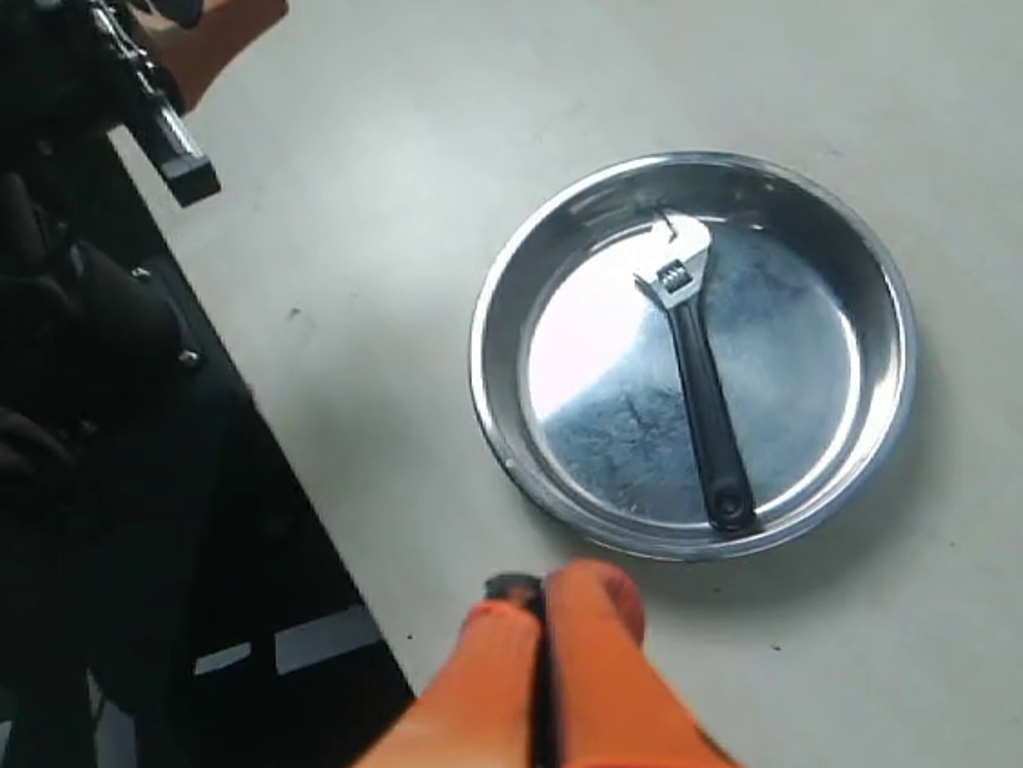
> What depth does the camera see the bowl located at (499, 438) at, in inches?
19.0 in
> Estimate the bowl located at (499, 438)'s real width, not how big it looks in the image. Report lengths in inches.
9.4 in
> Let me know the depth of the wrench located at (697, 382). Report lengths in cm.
48.9 cm
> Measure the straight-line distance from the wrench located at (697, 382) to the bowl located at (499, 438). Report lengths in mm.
112 mm
